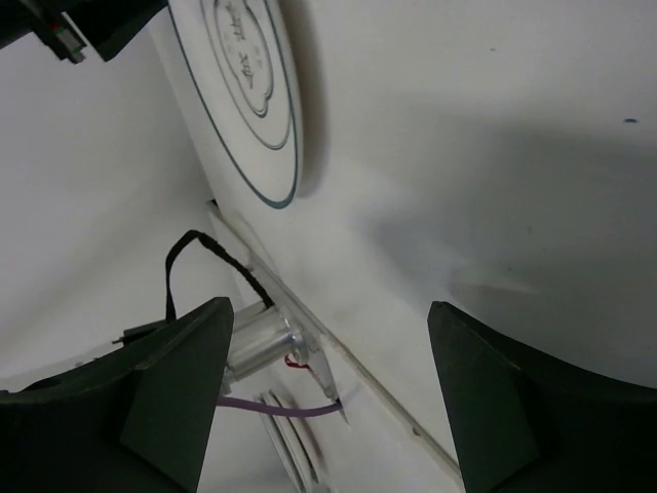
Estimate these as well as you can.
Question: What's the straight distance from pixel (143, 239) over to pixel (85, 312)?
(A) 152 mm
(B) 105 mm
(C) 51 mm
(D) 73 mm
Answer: A

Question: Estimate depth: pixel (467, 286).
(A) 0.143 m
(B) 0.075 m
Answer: A

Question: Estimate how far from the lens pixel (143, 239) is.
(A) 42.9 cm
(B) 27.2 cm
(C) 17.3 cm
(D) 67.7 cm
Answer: D

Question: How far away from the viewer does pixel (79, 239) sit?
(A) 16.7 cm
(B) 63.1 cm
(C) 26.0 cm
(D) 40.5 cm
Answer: B

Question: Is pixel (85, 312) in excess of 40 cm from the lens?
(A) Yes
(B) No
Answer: A

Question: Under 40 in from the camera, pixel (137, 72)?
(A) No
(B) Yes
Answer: B

